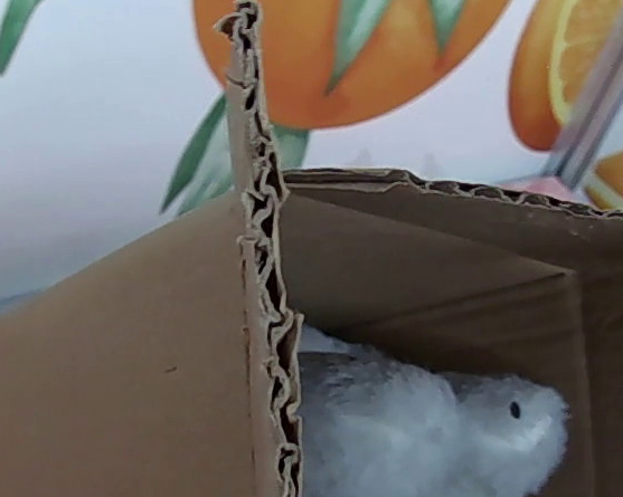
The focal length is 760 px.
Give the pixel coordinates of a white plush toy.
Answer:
(414, 472)

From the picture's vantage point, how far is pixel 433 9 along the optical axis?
0.513 metres

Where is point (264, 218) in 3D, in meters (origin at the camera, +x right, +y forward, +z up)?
(-0.005, 0.079, 0.003)

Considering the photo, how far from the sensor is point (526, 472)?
0.207m

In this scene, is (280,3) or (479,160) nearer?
(280,3)

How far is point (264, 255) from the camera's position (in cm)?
7.7

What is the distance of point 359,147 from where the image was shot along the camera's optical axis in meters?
0.580

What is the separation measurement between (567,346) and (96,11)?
0.294 m

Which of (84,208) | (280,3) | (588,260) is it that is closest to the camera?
(588,260)

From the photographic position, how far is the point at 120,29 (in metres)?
0.395

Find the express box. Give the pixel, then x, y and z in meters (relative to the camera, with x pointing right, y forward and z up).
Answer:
[593,439], at (0.089, 0.218, -0.058)

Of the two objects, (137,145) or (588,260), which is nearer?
(588,260)

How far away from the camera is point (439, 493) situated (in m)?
0.187

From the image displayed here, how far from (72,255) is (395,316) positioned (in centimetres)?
32.0

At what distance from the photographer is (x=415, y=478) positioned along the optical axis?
0.172 m

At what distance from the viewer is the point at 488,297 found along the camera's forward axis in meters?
0.232

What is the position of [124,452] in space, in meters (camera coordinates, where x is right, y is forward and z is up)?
(-0.036, 0.138, -0.039)

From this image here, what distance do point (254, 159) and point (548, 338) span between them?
6.87 inches

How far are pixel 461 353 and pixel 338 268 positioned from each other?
80 mm
